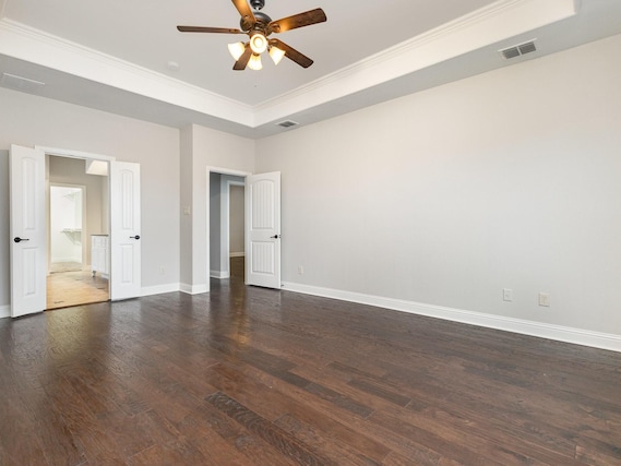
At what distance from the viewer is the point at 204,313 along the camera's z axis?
4.11m

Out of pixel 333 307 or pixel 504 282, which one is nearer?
pixel 504 282

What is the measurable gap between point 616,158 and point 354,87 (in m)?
2.85

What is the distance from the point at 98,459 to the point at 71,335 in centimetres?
228

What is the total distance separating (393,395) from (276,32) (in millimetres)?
2983

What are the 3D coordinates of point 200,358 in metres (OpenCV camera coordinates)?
(-0.95, 1.08, 2.69)

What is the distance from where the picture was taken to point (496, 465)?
4.95 feet

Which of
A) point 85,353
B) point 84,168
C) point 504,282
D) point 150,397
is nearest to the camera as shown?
point 150,397

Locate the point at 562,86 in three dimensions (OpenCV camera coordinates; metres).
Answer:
(2.55, -1.48, 3.21)

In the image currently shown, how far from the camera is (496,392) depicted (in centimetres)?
220

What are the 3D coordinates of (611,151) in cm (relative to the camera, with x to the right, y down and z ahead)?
(283, -77, 298)

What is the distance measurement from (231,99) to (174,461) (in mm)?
4913

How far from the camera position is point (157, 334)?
130 inches

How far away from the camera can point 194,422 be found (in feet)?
5.95

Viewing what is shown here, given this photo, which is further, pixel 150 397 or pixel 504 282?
pixel 504 282

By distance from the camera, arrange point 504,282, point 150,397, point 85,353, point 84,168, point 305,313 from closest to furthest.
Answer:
point 150,397
point 85,353
point 504,282
point 305,313
point 84,168

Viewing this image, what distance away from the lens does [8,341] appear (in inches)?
121

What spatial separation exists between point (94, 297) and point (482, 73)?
250 inches

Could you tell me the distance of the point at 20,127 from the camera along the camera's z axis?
405 cm

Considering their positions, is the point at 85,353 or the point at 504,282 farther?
the point at 504,282

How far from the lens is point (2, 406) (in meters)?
1.95

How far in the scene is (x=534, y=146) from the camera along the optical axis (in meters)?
3.35

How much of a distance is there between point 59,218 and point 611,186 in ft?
42.7
